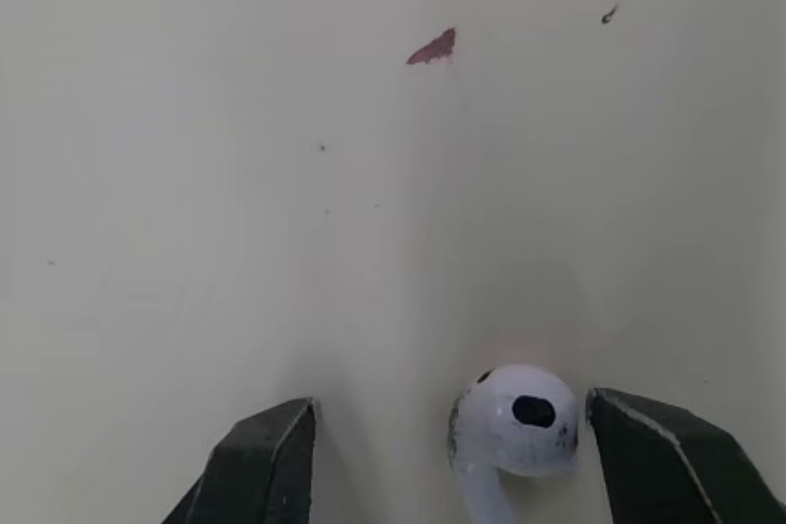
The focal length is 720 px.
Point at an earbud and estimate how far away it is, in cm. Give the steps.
Position in the image: (520, 429)
Edges: (470, 513), (548, 371)
Size in pixels = √((548 − 470)² + (513 − 371)²) = 162 px
Real size ≈ 2.3 cm
Distance from the camera = focal length × real size / size in pixels = 720 × 2.3 / 162 = 10.2 cm
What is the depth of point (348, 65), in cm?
9.6
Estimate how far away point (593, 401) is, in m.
0.099
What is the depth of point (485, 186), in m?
0.099
